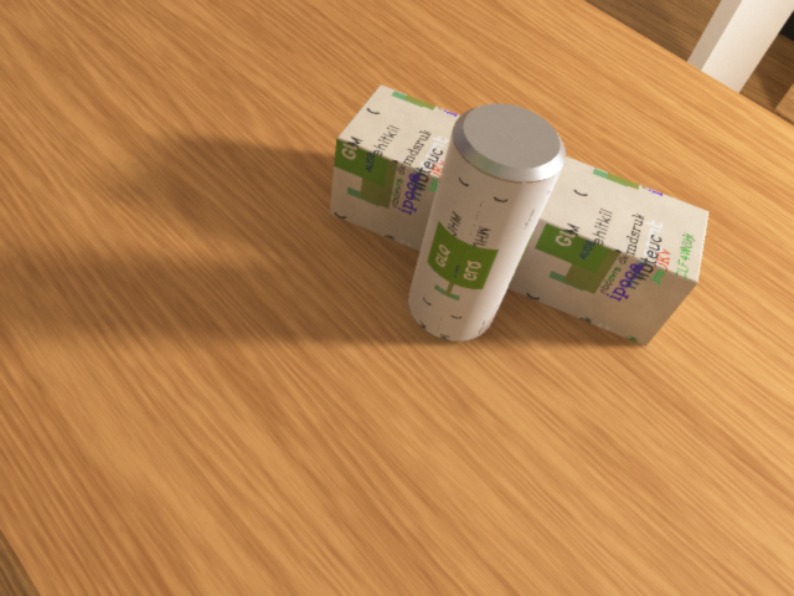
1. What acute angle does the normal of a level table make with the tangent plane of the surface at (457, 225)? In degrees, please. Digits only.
0
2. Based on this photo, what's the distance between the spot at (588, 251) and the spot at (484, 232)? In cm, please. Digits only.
9.1
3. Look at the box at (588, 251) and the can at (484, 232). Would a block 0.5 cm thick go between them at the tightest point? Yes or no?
Yes
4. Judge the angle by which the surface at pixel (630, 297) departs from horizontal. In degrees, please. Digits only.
90
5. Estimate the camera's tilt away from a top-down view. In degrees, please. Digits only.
38
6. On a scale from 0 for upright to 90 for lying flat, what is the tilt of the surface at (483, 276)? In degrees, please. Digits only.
0
